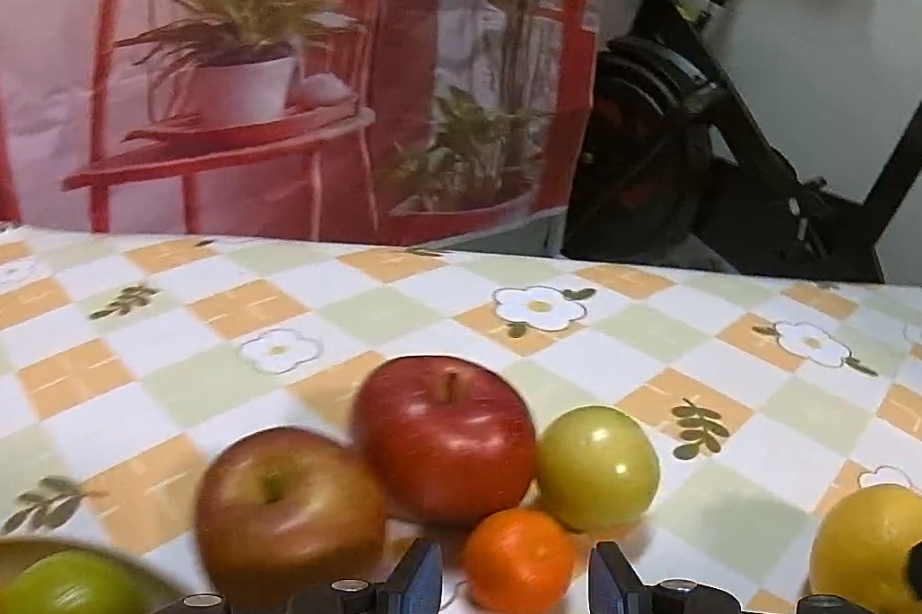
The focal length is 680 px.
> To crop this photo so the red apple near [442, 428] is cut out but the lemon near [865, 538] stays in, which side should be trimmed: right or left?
left
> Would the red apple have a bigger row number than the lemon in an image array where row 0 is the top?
no
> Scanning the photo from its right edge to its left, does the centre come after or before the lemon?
after
